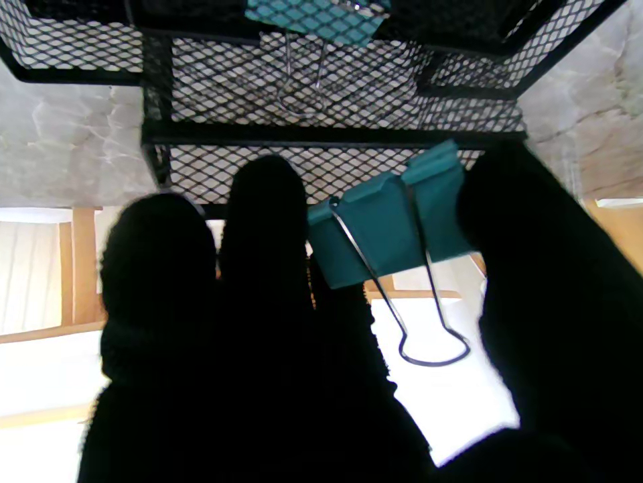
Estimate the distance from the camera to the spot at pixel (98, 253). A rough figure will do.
Around 31 centimetres.
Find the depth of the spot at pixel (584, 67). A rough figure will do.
Looks like 22 centimetres.
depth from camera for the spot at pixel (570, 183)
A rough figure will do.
About 40 centimetres from the camera.
